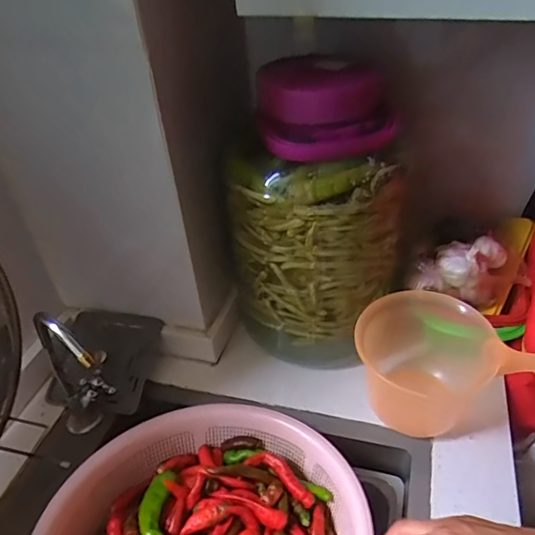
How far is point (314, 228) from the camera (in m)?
0.482
